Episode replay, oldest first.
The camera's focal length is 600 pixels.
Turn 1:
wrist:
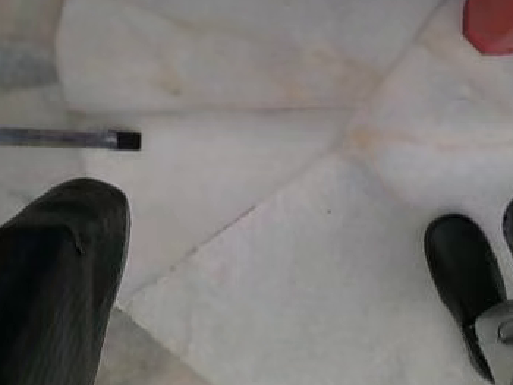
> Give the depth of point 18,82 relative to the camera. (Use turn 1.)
Around 74.7 cm.
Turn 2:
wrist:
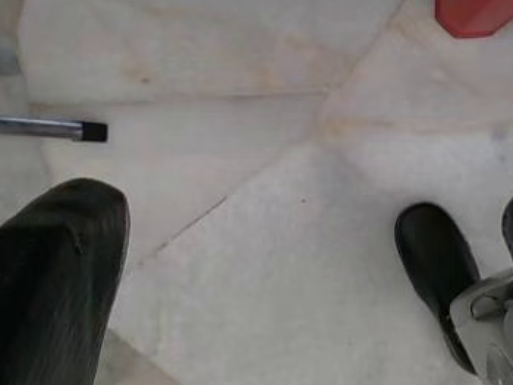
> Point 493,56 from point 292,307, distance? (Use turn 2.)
Around 35.5 cm.
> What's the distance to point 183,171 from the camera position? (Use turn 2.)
I'd estimate 68.8 cm.
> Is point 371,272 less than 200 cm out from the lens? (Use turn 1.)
yes
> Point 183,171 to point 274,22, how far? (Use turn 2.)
Looks like 19.8 cm.
